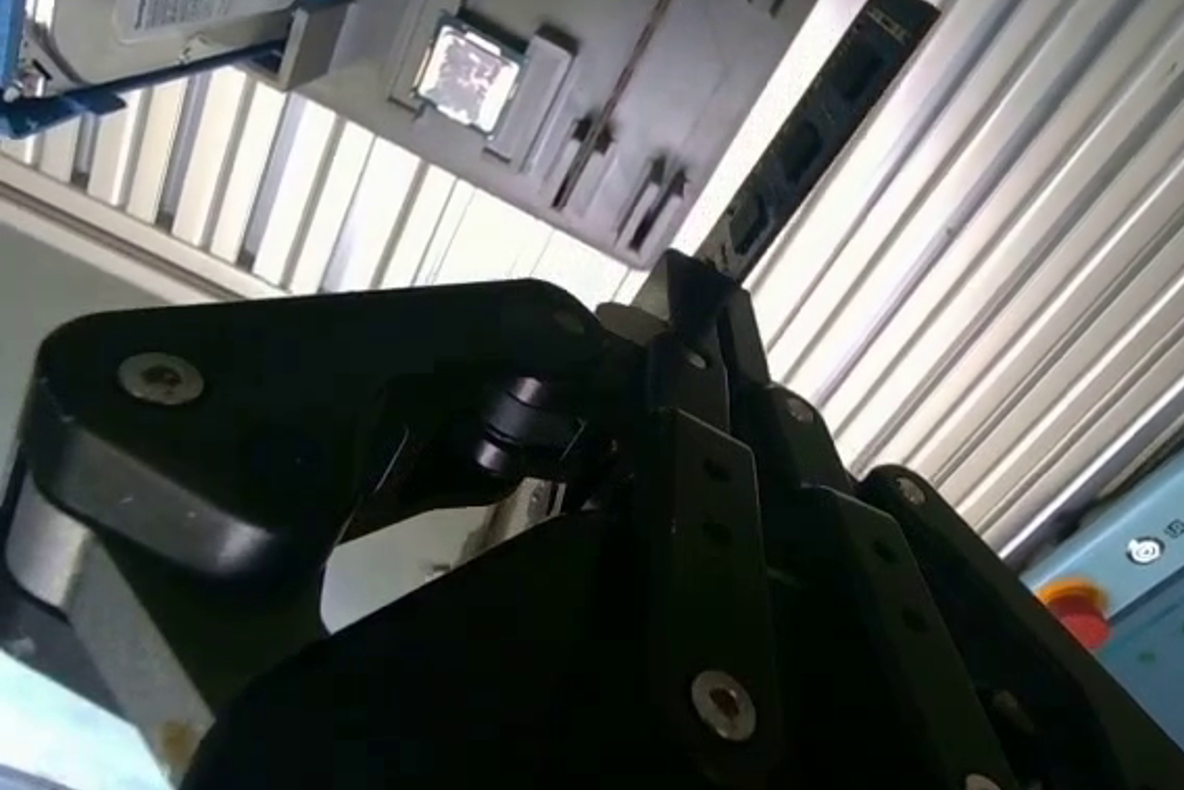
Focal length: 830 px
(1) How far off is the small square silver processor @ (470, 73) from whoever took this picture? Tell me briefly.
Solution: About 12.6 inches from the camera.
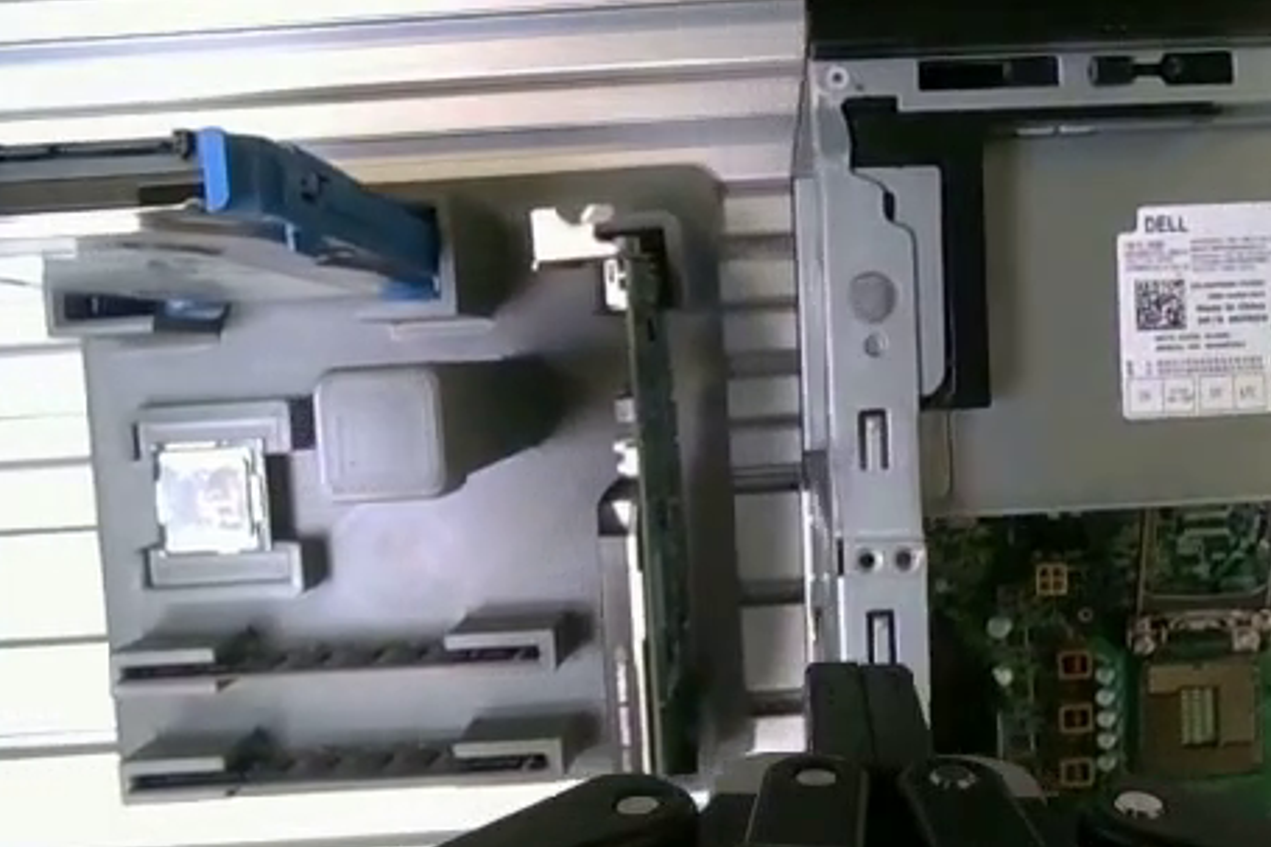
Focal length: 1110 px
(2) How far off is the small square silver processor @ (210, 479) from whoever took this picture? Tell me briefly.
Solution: About 14.1 inches from the camera.
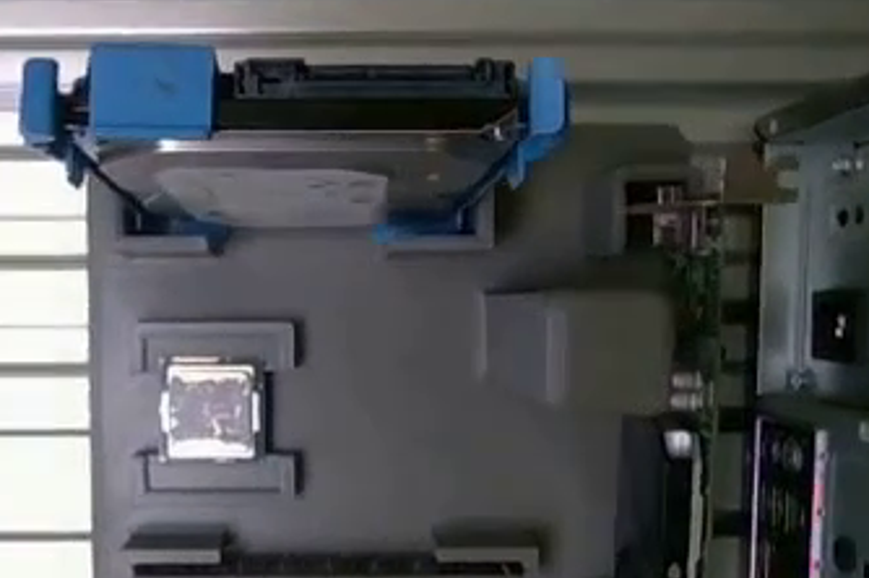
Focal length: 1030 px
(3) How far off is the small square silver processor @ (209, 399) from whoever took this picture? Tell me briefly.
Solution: About 14.1 inches from the camera.
